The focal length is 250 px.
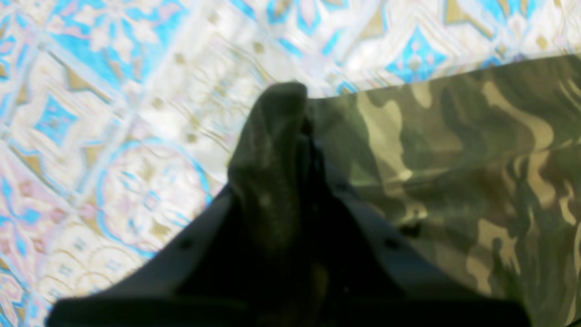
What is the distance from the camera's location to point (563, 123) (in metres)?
0.130

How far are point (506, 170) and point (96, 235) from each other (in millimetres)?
272

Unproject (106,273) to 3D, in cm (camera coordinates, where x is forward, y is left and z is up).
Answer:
(18.5, 14.4, -8.1)

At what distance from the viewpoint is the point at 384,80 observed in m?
0.147

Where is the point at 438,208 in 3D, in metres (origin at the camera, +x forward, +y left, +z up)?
(0.142, -0.082, -0.024)

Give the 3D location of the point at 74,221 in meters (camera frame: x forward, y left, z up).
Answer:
(0.180, 0.164, -0.041)

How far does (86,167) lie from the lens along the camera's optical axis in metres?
0.173

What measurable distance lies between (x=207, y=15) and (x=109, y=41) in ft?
0.223

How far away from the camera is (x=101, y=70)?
0.162 metres

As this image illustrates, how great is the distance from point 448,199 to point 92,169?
0.234 meters

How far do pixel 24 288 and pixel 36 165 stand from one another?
10.5cm

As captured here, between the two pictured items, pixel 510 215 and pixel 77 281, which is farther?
pixel 77 281

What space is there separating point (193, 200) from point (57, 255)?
0.400ft

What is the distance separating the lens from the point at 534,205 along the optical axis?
138 mm

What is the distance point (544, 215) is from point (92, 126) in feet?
0.946

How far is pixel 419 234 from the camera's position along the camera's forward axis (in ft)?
0.470

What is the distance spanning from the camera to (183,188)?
16.9 centimetres

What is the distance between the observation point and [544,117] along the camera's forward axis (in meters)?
0.130

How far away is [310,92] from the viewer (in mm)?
151
